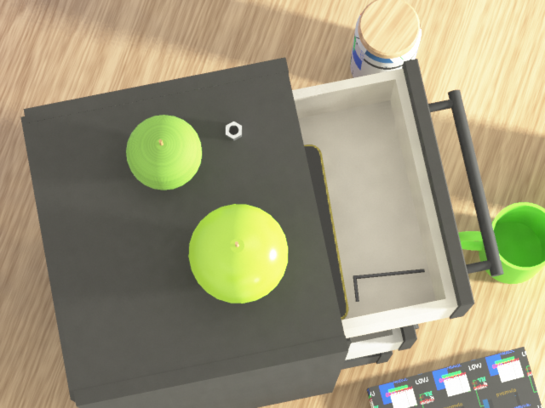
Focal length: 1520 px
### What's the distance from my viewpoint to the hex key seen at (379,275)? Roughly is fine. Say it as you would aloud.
one hundred thirty-one centimetres

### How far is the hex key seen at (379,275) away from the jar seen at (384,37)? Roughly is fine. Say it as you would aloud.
thirty-two centimetres

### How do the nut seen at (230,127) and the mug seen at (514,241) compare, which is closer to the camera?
the nut

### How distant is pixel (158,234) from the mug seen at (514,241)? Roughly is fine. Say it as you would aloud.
fifty-four centimetres

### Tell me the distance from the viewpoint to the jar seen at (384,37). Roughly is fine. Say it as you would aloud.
one hundred fifty-three centimetres

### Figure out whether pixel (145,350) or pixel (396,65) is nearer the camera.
pixel (145,350)

